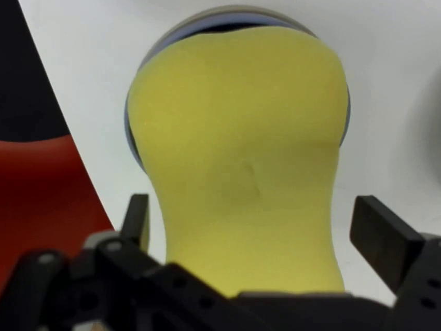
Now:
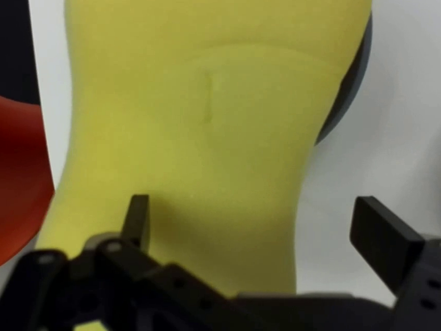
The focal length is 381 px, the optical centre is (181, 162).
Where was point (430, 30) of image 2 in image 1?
[386, 37]
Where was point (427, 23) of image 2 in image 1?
[382, 33]
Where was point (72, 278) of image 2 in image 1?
on the gripper
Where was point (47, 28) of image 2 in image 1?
[77, 111]
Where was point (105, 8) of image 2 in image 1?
[169, 145]
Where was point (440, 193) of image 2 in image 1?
[424, 148]
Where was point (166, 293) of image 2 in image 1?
on the gripper
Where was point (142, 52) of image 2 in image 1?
[202, 165]
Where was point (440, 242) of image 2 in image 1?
on the gripper
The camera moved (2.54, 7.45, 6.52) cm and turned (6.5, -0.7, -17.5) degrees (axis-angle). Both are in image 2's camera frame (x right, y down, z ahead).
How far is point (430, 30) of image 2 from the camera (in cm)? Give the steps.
In image 1: (386, 37)
Lens distortion: small
With the camera's turn undone = (386, 37) rotated by (-6.5, 0.7, 17.5) degrees = (409, 148)
Parallax in y = 148 - 30 = 118 px
Pixels from centre = 148 - 162 = -14 px
Depth = (focal length · move down - pixels from centre · move ahead) / parallax = (381 · 7.45 - (-14) · 6.52) / 118 = (2838.45 - (-91.28)) / 118 = 2929.73 / 118 = 24.8 cm
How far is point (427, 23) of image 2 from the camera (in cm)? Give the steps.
In image 1: (382, 33)
Lens distortion: small
With the camera's turn undone = (382, 33) rotated by (-6.5, 0.7, 17.5) degrees = (406, 143)
Parallax in y = 143 - 23 = 120 px
Pixels from centre = 143 - 162 = -19 px
Depth = (focal length · move down - pixels from centre · move ahead) / parallax = (381 · 7.45 - (-19) · 6.52) / 120 = (2838.45 - (-123.88)) / 120 = 2962.33 / 120 = 24.7 cm
